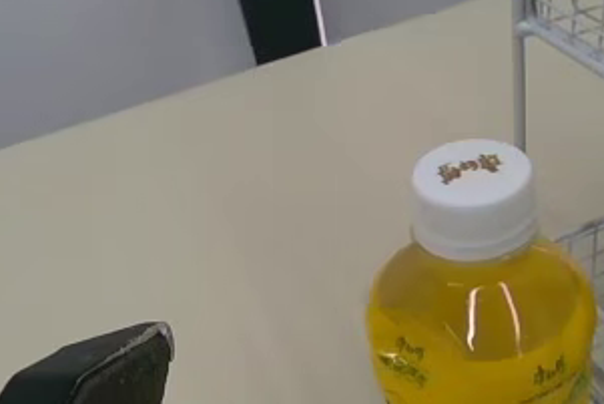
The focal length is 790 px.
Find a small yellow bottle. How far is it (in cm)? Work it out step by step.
Location: (484, 372)
Edge pixels: (372, 358), (588, 377)
Size in pixels = sqrt((588 - 372)^2 + (377 - 358)^2) = 217 px
Actual size: about 5.7 cm
Depth = focal length * actual size / size in pixels = 790 * 5.7 / 217 = 20.8 cm
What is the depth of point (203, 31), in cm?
72.5
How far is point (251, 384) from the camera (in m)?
0.352
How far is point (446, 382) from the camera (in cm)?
19.9
